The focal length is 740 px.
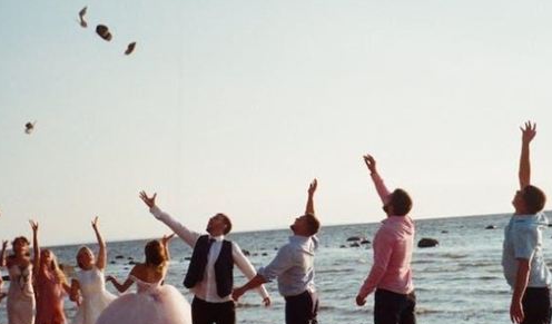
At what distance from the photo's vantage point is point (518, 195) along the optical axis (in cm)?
733

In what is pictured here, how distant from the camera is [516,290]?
23.1 ft

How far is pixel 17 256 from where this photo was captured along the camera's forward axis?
1157 cm

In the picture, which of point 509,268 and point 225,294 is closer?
point 509,268

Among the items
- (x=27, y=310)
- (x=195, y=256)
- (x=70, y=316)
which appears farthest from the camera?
(x=70, y=316)

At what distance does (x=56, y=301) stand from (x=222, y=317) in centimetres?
387

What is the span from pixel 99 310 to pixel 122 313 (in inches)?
96.8

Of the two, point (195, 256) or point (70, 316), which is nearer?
point (195, 256)

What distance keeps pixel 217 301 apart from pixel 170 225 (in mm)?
1158

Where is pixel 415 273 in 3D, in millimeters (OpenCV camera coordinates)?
(8524, 6783, 44989)

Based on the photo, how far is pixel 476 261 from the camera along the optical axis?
164ft

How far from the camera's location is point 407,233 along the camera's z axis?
840 centimetres

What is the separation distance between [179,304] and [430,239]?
68.0 m

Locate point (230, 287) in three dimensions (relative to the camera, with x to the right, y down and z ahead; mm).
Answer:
(-534, 1506, 8954)

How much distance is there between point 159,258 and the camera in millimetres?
9813

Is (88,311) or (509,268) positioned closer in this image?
(509,268)

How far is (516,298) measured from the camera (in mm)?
6977

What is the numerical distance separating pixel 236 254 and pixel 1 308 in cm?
3042

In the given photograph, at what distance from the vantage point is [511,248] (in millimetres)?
7249

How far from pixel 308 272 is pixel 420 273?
3654 centimetres

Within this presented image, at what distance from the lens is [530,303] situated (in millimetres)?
7309

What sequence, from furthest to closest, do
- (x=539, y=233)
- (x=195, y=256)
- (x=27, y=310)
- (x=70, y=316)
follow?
(x=70, y=316) → (x=27, y=310) → (x=195, y=256) → (x=539, y=233)

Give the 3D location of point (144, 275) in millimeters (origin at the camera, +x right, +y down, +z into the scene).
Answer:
(-1725, 1490, 9868)
